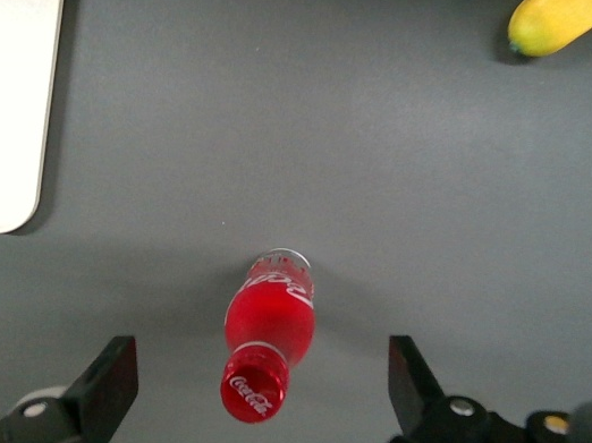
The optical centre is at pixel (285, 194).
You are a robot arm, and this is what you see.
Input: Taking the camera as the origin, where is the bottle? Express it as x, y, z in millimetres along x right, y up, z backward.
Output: (-7, -66, -232)
